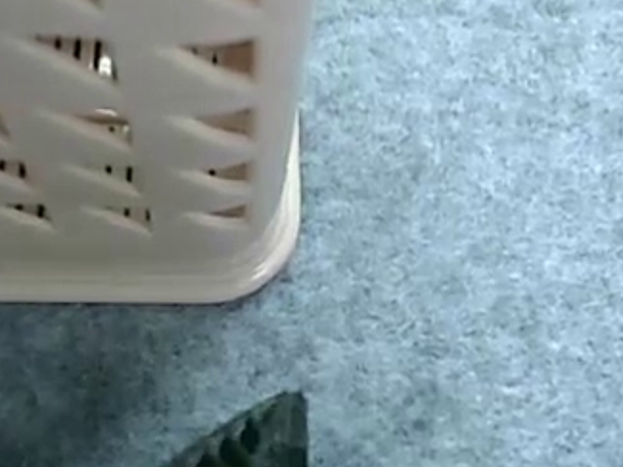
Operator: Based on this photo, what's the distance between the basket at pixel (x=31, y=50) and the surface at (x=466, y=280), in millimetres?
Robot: 108mm
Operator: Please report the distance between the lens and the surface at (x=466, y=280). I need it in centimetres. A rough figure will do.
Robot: 18cm
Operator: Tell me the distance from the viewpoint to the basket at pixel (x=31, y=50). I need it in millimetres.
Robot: 100mm
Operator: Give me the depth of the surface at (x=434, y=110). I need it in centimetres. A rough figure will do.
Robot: 20cm
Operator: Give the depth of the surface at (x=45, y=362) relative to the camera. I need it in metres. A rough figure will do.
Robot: 0.17m
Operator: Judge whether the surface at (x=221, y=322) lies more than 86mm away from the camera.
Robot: Yes
